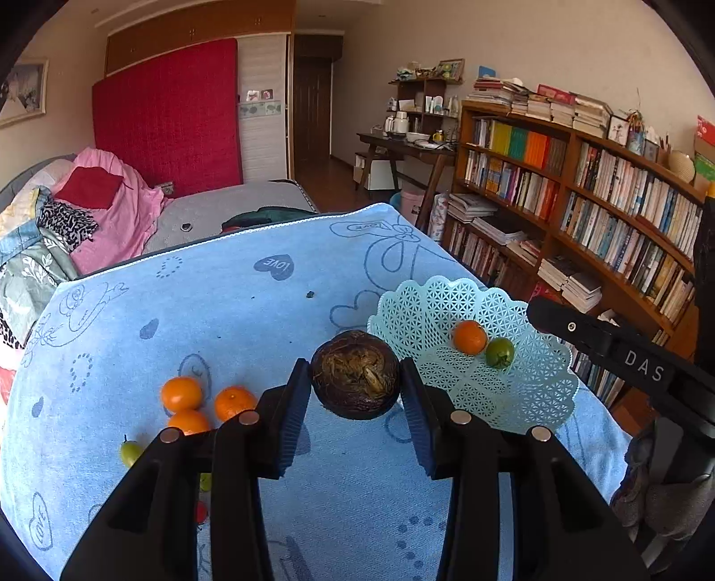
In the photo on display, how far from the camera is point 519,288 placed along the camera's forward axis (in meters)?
1.378

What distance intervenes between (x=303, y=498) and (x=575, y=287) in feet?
4.470

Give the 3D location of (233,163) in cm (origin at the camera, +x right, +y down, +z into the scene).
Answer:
(-130.1, -141.3, 250.7)

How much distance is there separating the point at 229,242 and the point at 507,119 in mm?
1592

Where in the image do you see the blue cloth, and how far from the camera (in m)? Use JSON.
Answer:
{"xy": [223, 313], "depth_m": 0.331}

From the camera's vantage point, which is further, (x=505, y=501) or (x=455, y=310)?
(x=455, y=310)

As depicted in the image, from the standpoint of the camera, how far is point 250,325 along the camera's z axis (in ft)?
1.040

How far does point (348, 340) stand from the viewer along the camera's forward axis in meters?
0.121

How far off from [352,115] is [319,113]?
4.344 ft

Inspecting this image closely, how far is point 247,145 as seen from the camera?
105.86 inches

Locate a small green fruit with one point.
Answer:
(131, 452)

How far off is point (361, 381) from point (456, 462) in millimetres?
52

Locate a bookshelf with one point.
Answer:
[603,214]

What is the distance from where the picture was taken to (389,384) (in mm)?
108

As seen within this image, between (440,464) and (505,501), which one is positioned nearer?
(440,464)

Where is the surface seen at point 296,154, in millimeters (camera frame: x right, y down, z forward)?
(-1093, -2656, 4643)

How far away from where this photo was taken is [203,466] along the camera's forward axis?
0.062m

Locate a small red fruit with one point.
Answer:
(201, 511)

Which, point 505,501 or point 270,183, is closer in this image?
point 505,501

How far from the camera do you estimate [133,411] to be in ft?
0.661

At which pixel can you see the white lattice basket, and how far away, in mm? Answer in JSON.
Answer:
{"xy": [420, 313], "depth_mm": 304}

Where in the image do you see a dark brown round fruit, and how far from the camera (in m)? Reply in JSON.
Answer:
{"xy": [355, 373], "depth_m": 0.108}

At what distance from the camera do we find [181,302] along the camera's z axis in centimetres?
34.0
